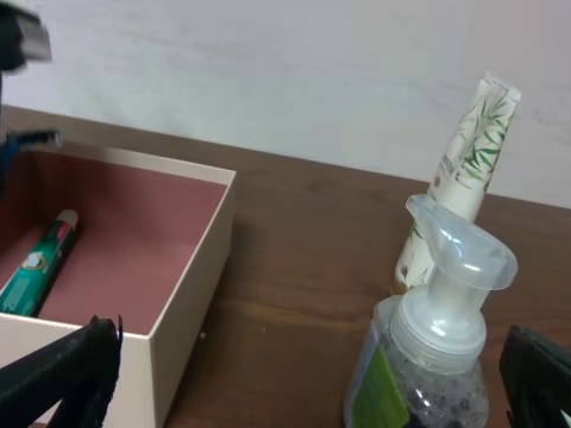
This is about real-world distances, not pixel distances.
Measure how far the spot at x=479, y=36 and the spot at x=519, y=271 are from each other. Roughly is fine.
Answer:
I'd say 12 inches.
What depth does the camera see the spot at x=101, y=389 at? Roughly is fine.
Answer:
4 inches.
Now determine: the spot at x=519, y=271 or the spot at x=142, y=94, which is farther from the camera?
Answer:
The spot at x=142, y=94, by depth.
For this image, is the camera closer to the spot at x=208, y=215 or not, when compared with the spot at x=479, y=36? Reply YES or NO.
Answer:
YES.
What is the depth value of the spot at x=551, y=74? Roughly is fine.
Answer:
Roughly 20 inches.
How far apart are the spot at x=101, y=389 and the spot at x=208, y=215 in real space, point to point? Roughly is fine.
Answer:
Straight line: 11 inches.
Estimate how far the spot at x=142, y=94 lies from the spot at x=551, y=74 in the physical scene. Roughly is fine.
Answer:
The distance is about 23 inches.
